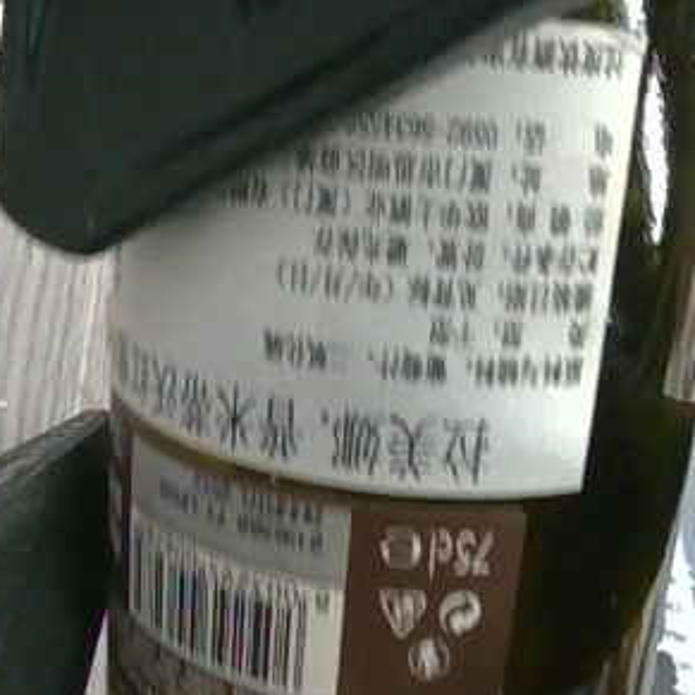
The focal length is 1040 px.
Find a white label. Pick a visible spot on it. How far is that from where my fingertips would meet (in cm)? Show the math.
Where the fingertips would meet: pixel (429, 433), depth ≈ 14.9 cm
White label: pixel (366, 304), depth ≈ 9.2 cm
Forward = object depth − fingertip depth = 9.2 − 14.9 = -5.7 cm
Right of the fingertips ≈ -0.5 cm
Down from the fingertips ≈ -1.8 cm
Straight-line distance = √(forward² + right² + down²) = √((-5.7)² + (-0.5)² + (-1.8)²) = 6.0 cm
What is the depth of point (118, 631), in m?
0.114
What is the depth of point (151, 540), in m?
0.106
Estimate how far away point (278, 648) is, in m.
0.101
